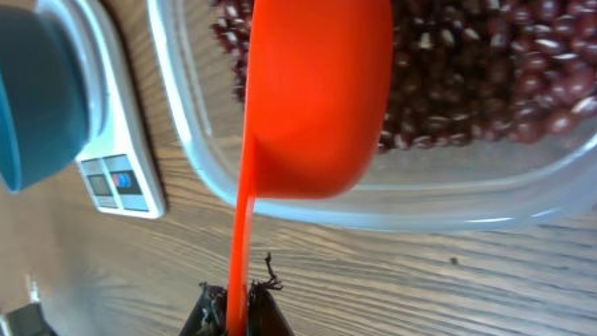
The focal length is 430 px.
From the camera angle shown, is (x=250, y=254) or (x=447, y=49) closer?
(x=447, y=49)

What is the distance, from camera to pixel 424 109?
5.78 inches

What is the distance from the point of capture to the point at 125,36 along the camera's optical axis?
13.76 inches

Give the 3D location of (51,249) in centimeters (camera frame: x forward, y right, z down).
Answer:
(79.3, -48.1, 15.9)

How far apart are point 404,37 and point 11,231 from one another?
1169 mm

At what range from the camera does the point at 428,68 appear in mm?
145

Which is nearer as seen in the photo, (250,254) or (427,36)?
(427,36)

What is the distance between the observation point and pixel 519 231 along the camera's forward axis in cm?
17.0

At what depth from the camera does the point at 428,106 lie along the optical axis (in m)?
0.15

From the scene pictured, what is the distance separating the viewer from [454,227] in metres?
0.10

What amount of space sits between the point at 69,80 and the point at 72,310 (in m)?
0.63

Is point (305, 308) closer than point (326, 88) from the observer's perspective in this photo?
No

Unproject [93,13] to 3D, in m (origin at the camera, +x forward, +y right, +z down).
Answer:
(0.335, -0.169, -0.128)

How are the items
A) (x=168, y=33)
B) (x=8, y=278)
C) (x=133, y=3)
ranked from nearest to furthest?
(x=168, y=33) → (x=133, y=3) → (x=8, y=278)

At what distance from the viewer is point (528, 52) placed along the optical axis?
0.12 meters

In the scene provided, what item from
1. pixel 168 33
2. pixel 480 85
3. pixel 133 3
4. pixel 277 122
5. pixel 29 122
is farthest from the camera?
pixel 133 3

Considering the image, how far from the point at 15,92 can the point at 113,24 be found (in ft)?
0.36

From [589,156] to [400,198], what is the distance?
41 millimetres

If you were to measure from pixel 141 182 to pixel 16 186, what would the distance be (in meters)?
0.10

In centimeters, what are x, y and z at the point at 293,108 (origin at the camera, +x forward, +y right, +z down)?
(9.2, -0.1, -1.3)

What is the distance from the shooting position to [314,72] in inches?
3.64

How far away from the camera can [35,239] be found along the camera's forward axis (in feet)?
2.97

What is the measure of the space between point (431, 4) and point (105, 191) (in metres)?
0.38
